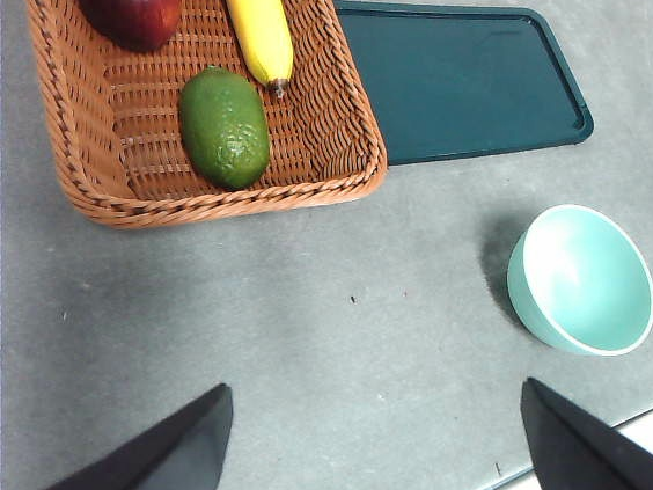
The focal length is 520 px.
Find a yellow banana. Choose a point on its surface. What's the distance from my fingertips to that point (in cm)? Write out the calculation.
Where the fingertips would meet: at (383, 395), depth ≈ 12.3 cm
Yellow banana: at (256, 11), depth ≈ 37.6 cm
Ahead = object depth - fingertip depth = 37.6 - 12.3 = 25.3 cm
Right of the fingertips ≈ -8.8 cm
Down from the fingertips ≈ -21.4 cm
Total distance = sqrt(ahead^2 + right^2 + down^2) = sqrt(25.3^2 + (-8.8)^2 + (-21.4)^2) = 34.3 cm
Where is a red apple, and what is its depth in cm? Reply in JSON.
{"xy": [137, 20], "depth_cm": 33.9}
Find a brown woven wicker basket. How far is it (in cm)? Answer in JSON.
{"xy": [124, 170], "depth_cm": 34.3}
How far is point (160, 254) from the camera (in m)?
0.344
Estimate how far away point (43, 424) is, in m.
0.289
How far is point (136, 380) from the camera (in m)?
0.313
